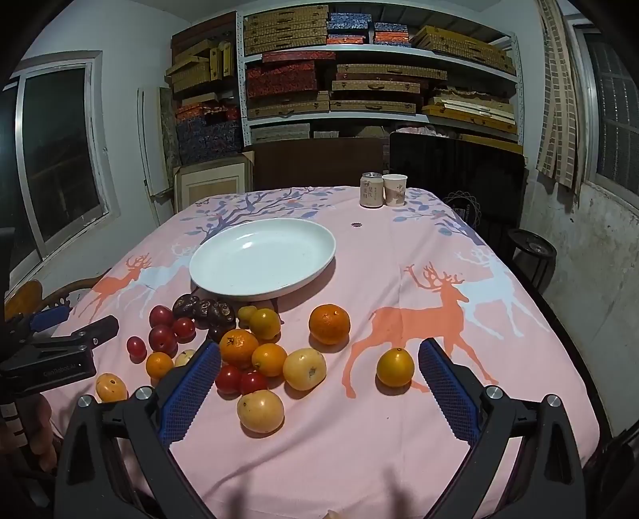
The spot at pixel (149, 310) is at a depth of 33.1 cm.
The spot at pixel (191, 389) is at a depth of 7.6 cm.
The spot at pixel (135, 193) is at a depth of 123.2 cm.
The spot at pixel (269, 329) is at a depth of 27.6 cm.
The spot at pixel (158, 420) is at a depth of 5.4 cm.
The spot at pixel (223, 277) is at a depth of 39.5 cm.
